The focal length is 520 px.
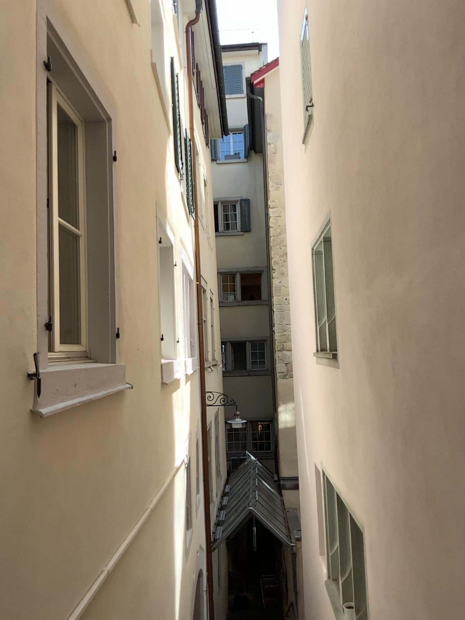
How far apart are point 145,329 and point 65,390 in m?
1.53

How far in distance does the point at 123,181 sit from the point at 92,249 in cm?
65

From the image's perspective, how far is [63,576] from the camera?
2156 mm

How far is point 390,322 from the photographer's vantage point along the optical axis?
294cm

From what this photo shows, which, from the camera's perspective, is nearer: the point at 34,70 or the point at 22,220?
the point at 22,220

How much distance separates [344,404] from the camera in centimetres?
446

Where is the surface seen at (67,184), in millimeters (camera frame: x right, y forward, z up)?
(-932, 2902, 699)

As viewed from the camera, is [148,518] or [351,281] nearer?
[148,518]

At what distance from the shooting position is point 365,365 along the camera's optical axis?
11.7 ft

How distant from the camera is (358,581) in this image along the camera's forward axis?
3936mm

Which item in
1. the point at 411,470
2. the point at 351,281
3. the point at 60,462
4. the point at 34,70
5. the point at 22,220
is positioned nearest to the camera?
the point at 22,220

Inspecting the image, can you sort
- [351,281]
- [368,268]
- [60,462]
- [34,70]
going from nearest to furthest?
[34,70] → [60,462] → [368,268] → [351,281]

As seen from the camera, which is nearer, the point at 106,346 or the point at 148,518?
the point at 106,346

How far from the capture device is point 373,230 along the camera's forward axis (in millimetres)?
3184

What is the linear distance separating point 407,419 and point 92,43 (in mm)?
2685

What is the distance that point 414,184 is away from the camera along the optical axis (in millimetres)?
2402

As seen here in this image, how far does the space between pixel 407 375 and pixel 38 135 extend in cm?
207

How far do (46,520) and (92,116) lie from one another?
2264 millimetres

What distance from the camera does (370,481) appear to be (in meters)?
3.48

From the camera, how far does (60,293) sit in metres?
2.71

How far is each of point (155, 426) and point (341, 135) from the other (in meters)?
2.66

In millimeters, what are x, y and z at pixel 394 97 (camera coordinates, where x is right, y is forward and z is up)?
(826, 2641, 1083)

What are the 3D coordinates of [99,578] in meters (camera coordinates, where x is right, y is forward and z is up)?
(-0.69, 2.66, -1.40)
